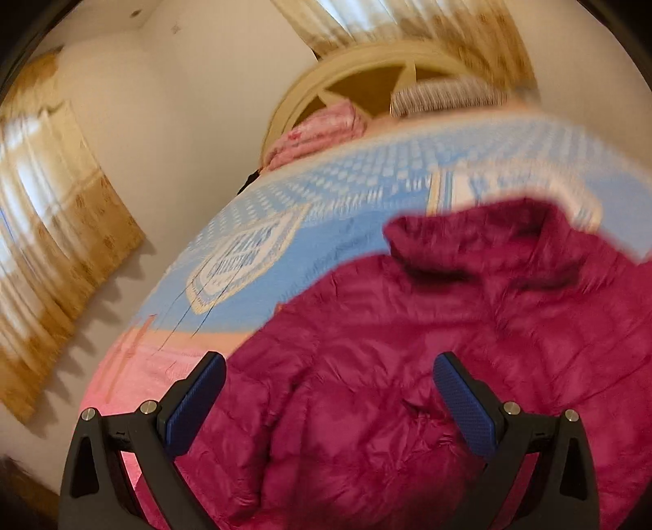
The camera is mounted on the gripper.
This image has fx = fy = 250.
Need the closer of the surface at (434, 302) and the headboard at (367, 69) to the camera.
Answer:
The surface at (434, 302).
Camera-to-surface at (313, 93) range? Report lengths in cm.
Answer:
131 cm.
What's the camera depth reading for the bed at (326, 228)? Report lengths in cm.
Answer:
46 cm.
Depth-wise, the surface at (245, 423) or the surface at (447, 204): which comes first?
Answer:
The surface at (245, 423).
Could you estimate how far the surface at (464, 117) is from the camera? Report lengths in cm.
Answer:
77 cm.
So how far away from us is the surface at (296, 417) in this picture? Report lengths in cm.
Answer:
17 cm.
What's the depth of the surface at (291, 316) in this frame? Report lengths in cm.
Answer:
28 cm.
